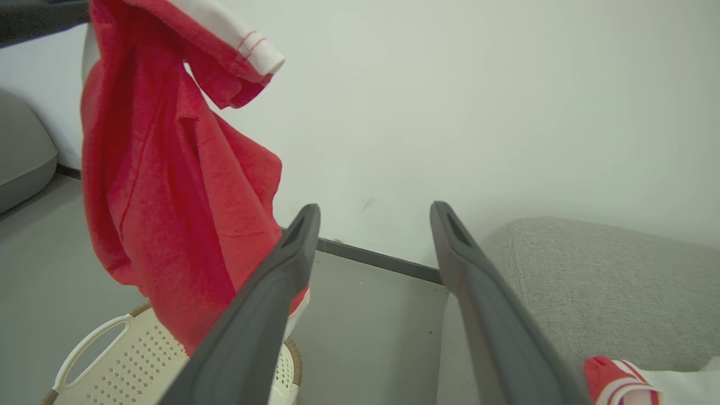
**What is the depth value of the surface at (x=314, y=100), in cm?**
43.9 cm

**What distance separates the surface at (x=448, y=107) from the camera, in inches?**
16.1 in

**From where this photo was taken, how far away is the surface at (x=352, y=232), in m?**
0.536 m

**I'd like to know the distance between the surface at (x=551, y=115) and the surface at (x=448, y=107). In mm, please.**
144 mm

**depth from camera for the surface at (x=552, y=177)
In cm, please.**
42.8 cm

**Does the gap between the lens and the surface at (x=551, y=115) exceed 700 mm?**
no

